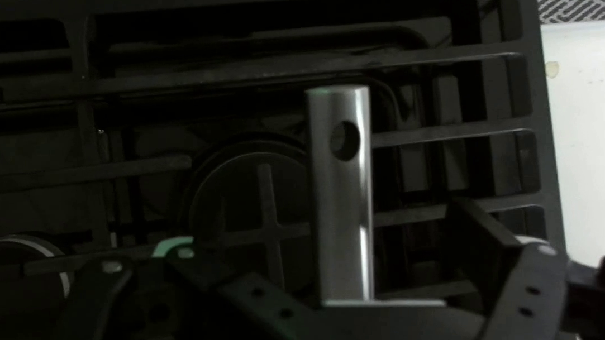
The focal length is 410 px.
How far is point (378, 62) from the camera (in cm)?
25.9
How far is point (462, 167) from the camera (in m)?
0.315
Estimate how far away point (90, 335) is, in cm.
8.4
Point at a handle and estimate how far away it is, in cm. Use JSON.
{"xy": [343, 205], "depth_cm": 15.4}
